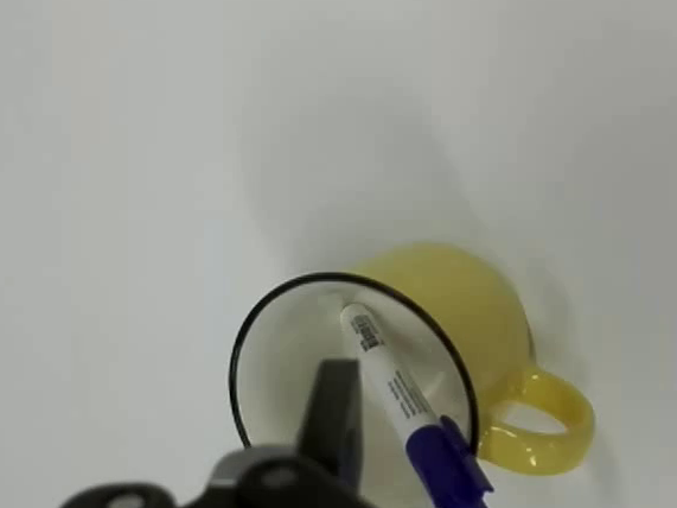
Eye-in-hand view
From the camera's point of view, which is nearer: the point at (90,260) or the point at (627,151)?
The point at (627,151)
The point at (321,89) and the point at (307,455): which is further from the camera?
The point at (321,89)
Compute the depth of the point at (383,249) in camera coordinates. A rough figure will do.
Around 38 centimetres
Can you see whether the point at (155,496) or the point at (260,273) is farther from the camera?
The point at (260,273)
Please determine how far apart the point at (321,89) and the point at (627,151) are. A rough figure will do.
Around 13 centimetres
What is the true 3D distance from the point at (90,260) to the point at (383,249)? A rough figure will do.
Around 17 centimetres
